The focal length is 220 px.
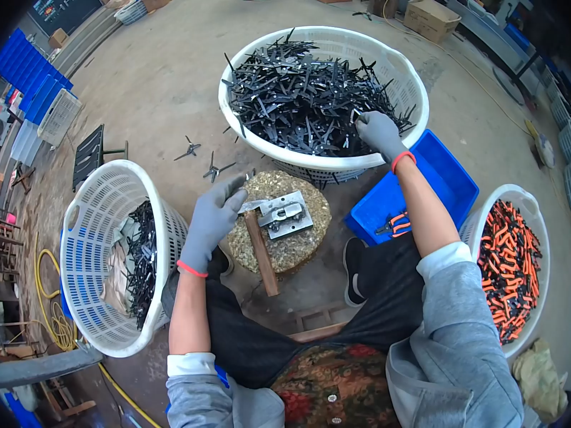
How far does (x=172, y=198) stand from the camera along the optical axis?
2.951 feet

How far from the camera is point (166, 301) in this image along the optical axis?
1.067 feet

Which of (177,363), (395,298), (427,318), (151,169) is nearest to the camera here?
(427,318)

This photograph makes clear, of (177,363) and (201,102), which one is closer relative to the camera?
(177,363)

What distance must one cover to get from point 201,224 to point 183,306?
12.6 centimetres

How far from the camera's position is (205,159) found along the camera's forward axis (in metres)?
0.931

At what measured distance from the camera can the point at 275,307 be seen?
761mm

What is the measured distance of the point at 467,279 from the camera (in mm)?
209

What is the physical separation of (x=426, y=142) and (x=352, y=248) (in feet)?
1.760

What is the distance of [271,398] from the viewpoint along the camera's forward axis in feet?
0.736

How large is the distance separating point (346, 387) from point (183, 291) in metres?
0.267

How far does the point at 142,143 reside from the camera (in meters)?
1.042

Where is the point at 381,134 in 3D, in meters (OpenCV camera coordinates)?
(0.165, -0.140, 0.340)

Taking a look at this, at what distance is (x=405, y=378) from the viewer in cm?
15.3

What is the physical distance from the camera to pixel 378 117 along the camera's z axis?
0.353 meters

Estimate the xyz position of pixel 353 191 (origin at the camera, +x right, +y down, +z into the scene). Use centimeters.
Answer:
(26.3, -8.8, 82.7)

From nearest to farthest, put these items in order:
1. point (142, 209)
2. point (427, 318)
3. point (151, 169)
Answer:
point (427, 318), point (142, 209), point (151, 169)

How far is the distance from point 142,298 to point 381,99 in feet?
3.507

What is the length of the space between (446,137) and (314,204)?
3.019 ft

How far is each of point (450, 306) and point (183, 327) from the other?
1.222 ft

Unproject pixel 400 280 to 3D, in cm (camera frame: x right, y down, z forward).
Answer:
(21.6, 12.5, 36.1)

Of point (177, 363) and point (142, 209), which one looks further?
point (142, 209)
